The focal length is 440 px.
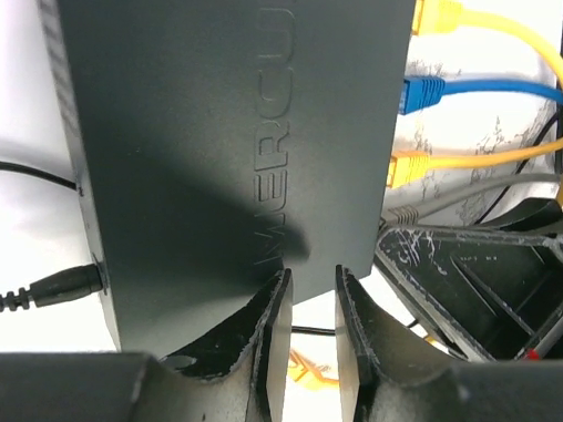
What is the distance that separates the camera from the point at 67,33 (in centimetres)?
8.9

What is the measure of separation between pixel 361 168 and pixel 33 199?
101 millimetres

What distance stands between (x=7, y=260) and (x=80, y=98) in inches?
2.58

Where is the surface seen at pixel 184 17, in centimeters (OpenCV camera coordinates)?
(-2.1, -4.3, 9.8)

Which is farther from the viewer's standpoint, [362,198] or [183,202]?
[362,198]

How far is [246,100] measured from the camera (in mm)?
114

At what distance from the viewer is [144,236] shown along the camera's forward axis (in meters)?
0.116

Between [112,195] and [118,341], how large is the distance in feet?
0.150

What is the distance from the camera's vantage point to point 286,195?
0.134 metres

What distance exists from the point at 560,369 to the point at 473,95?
196 mm

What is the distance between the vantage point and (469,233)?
18.2 cm

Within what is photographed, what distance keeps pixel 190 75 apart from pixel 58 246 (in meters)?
0.072

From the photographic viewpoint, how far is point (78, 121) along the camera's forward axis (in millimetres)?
97

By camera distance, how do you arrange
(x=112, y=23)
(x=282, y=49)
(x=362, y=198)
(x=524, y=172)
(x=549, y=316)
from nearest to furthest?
(x=112, y=23) → (x=282, y=49) → (x=362, y=198) → (x=549, y=316) → (x=524, y=172)

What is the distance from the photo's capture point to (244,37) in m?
0.107

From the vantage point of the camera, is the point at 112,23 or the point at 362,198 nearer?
the point at 112,23

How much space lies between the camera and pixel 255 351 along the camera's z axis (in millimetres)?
85

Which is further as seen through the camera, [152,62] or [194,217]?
[194,217]

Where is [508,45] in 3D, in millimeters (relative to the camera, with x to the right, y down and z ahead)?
(107, -78, 199)

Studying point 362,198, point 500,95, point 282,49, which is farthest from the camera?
point 500,95

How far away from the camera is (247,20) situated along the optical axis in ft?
0.346

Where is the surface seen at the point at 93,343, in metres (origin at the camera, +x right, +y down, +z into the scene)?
(-0.067, 0.048, 0.159)
